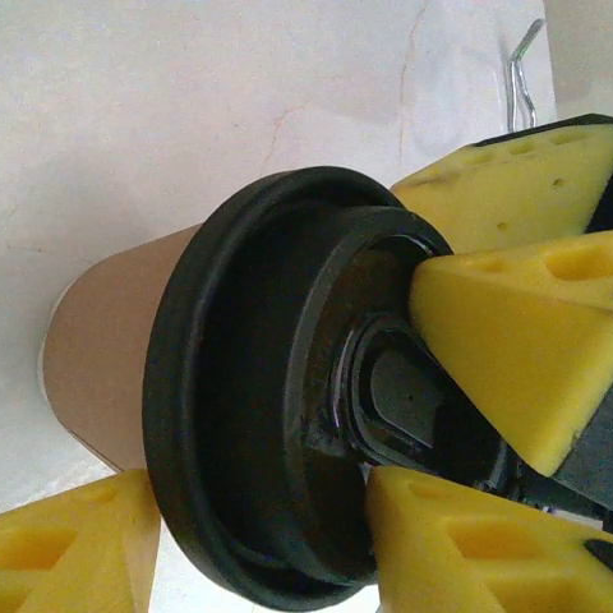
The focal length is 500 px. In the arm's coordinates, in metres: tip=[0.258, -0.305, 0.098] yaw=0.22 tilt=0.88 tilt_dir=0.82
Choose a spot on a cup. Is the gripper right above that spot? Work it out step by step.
Cup: pixel (105, 369)
Going straight down, the gripper lands at: (260, 492)
Error right in the picture ≈ -0.012 m
Error up in the picture ≈ 0.021 m
Picture right, in the arm's axes = (cos(yaw), sin(yaw)) = (cos(0.22), sin(0.22)) = (0.976, 0.218)
Picture up, in the arm's axes = (-sin(yaw), cos(yaw)) = (-0.218, 0.976)
Move = error right × picture right + error up × picture up = -0.012 × (0.976, 0.218) + 0.021 × (-0.218, 0.976) = (-0.016, 0.018) m
New position = tip + move = (0.258, -0.305) + (-0.016, 0.018) = (0.242, -0.287) m
Length of the move = √((-0.016)² + 0.018²) = 0.024 m
Lined up (within 0.02 m)? 0.024 ≥ 0.02, so no
